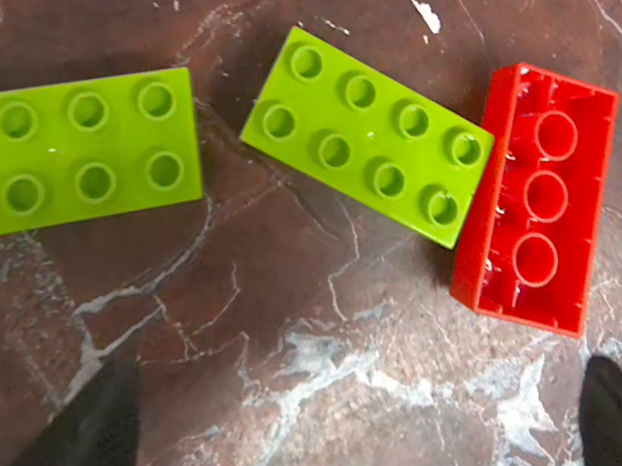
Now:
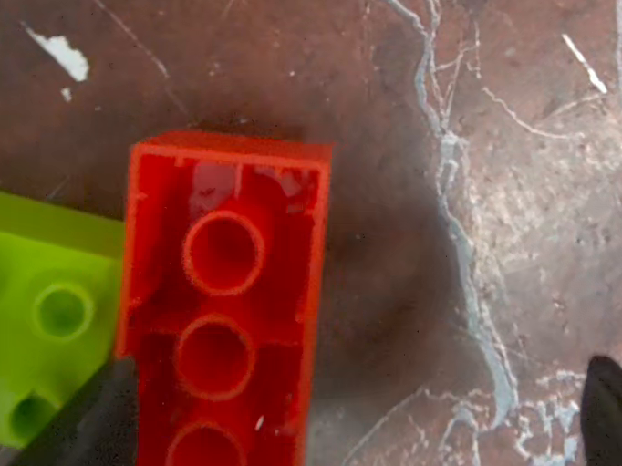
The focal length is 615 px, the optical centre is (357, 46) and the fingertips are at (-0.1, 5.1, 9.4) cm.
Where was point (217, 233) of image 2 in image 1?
[551, 122]
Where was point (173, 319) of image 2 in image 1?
[520, 171]
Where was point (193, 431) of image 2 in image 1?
[529, 238]
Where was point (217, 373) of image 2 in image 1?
[545, 206]
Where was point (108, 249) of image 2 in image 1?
[479, 124]
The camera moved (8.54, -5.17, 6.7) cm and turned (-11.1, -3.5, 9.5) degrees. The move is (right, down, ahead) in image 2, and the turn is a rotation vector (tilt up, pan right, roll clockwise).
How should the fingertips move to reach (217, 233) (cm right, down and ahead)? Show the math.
Same point in image 1: (551, 122)
Lens distortion: small
With the camera's turn undone = (551, 122) rotated by (11.1, 3.5, -9.5) degrees = (593, -34)
Parallax in x = 593 - 217 = 376 px
Pixels from centre = 593 - 357 = 236 px
Depth = (focal length · move right - pixels from centre · move ahead) / parallax = (615 · 8.54 - 236 · 6.7) / 376 = (5252.1 - 1581.2) / 376 = 3670.9 / 376 = 9.8 cm
Right of the camera ≈ -2.2 cm
Down from the camera ≈ 2.8 cm
From the fingertips = (right, down, depth) - fingertips = (-2.2, 2.8, 9.8) - (-0.1, 5.1, 9.4) = (-2.1, -2.3, 0.4) cm
Would the fingertips close on that exact spot? no
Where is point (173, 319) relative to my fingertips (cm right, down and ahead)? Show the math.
Same point in image 1: (520, 171)
Lens distortion: small
With the camera's turn undone = (520, 171) rotated by (11.1, 3.5, -9.5) degrees = (567, 20)
Parallax in x = 567 - 173 = 394 px
Pixels from centre = 567 - 357 = 210 px
Depth = (focal length · move right - pixels from centre · move ahead) / parallax = (615 · 8.54 - 210 · 6.7) / 394 = (5252.1 - 1407) / 394 = 3845.1 / 394 = 9.8 cm
Right of the camera ≈ -2.9 cm
Down from the camera ≈ 4.0 cm
From the fingertips = (right, down, depth) - fingertips = (-2.9, 4.0, 9.8) - (-0.1, 5.1, 9.4) = (-2.8, -1.1, 0.4) cm
Would the fingertips close on that exact spot? maybe
